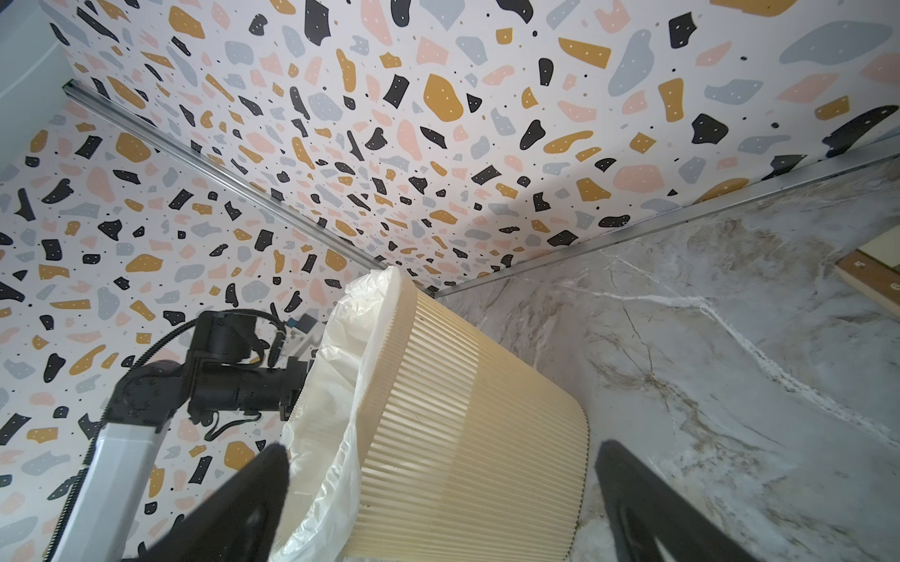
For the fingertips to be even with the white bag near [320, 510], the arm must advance 6.4cm.
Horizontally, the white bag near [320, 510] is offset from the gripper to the left.
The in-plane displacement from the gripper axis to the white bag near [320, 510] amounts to 8.6cm to the left and 14.1cm down.
